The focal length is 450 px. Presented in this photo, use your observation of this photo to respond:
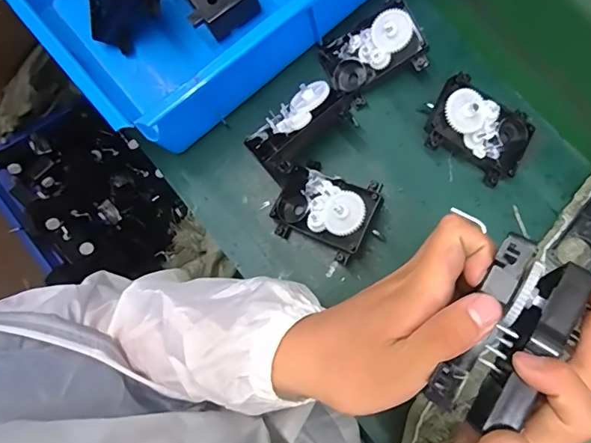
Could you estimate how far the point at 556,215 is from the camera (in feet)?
1.399

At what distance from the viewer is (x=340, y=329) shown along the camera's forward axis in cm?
26.0

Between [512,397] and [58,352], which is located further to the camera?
[58,352]

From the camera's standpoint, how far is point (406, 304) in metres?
0.236

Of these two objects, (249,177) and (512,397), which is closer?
(512,397)

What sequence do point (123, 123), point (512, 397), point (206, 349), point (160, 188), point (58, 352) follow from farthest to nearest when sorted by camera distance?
point (160, 188) → point (123, 123) → point (58, 352) → point (206, 349) → point (512, 397)

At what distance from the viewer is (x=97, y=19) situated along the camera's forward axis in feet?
1.593

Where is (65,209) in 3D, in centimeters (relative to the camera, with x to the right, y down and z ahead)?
(-50.9, -3.0, 107.1)

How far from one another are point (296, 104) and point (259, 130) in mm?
52

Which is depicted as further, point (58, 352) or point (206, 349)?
point (58, 352)

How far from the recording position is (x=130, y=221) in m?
1.104

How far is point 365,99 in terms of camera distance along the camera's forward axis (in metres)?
0.468

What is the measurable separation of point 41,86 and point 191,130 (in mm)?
799

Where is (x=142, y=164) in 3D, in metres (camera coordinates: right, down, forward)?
(-0.359, -0.139, 1.121)

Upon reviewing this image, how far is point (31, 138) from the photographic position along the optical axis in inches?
44.83

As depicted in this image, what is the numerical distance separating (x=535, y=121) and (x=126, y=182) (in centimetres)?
92.9

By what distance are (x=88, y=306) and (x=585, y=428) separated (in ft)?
1.140

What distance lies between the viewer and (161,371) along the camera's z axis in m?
0.336

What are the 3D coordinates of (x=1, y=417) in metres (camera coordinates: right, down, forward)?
(-0.163, 0.109, 0.274)

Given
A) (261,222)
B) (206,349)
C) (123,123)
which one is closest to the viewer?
(206,349)

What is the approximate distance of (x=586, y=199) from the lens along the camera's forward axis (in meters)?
0.411

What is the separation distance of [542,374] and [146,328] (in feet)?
0.864

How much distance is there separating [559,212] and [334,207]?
0.733ft
